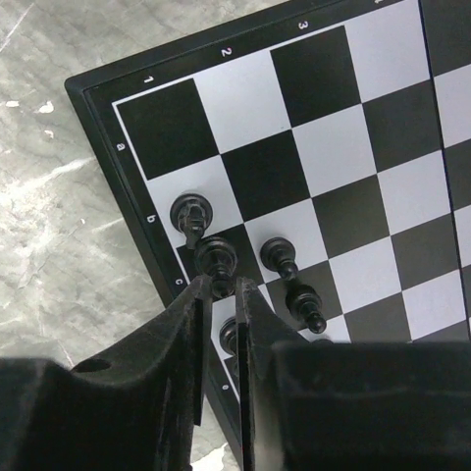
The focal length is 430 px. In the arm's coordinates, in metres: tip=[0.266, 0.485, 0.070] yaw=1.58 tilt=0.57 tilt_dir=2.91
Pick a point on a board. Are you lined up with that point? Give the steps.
Board: at (366, 123)
Where the gripper would land: (214, 250)
Offset right in the picture ≈ 0.066 m
Offset up in the picture ≈ 0.052 m
Picture right, in the arm's axes = (cos(yaw), sin(yaw)) = (cos(1.58), sin(1.58)) = (-0.009, 1.000)
Picture up, in the arm's axes = (-sin(yaw), cos(yaw)) = (-1.000, -0.009)
Move = offset right × picture right + offset up × picture up = 0.066 × (-0.009, 1.000) + 0.052 × (-1.000, -0.009) = (-0.053, 0.066) m
New position = tip + move = (0.266, 0.485) + (-0.053, 0.066) = (0.213, 0.551) m
Distance to move = √((-0.053)² + 0.066²) = 0.085 m
Lined up (within 0.02 m)? 0.085 ≥ 0.02, so no
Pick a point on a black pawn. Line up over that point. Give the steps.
Black pawn: at (190, 213)
Where the gripper would land: (214, 250)
Offset right in the picture ≈ -0.010 m
Offset up in the picture ≈ 0.021 m
Picture right, in the arm's axes = (cos(yaw), sin(yaw)) = (cos(1.58), sin(1.58)) = (-0.009, 1.000)
Picture up, in the arm's axes = (-sin(yaw), cos(yaw)) = (-1.000, -0.009)
Move = offset right × picture right + offset up × picture up = -0.010 × (-0.009, 1.000) + 0.021 × (-1.000, -0.009) = (-0.021, -0.010) m
New position = tip + move = (0.266, 0.485) + (-0.021, -0.010) = (0.245, 0.475) m
Distance to move = √((-0.021)² + (-0.010)²) = 0.023 m
Lined up to begin with (within 0.02 m)? 0.023 ≥ 0.02, so no
